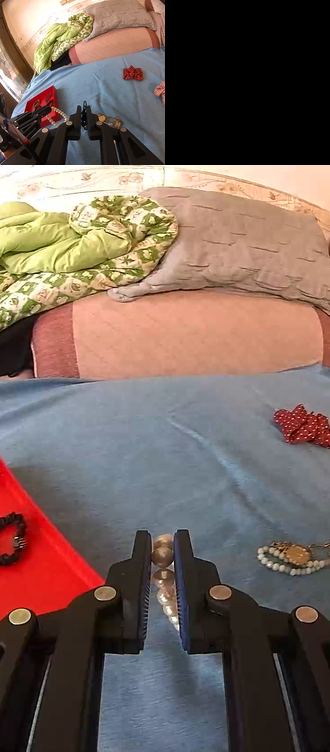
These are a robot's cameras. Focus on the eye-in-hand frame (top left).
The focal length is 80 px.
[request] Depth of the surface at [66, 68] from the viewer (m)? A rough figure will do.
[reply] approx. 0.64m
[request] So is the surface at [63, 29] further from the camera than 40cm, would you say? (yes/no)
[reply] yes
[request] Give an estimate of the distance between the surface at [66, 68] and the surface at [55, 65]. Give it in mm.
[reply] approx. 183mm
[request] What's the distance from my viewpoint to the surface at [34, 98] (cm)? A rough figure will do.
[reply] approx. 43cm
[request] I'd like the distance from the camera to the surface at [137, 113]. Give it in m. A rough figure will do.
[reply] approx. 0.17m
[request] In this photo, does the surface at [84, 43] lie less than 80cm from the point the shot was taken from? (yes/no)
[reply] yes
